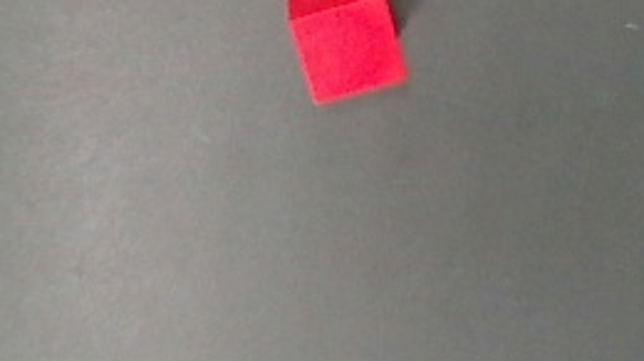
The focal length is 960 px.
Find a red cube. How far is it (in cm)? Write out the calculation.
Location: (340, 13)
Endpoints: (298, 46), (391, 22)
Size in pixels = sqrt((391 - 298)**2 + (46 - 22)**2) = 96 px
Physical size ~ 3.4 cm
Distance from the camera = focal length * physical size / size in pixels = 960 * 3.4 / 96 = 34.0 cm
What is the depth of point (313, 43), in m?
0.343
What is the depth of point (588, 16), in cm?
38.0
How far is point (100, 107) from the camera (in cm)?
40.2
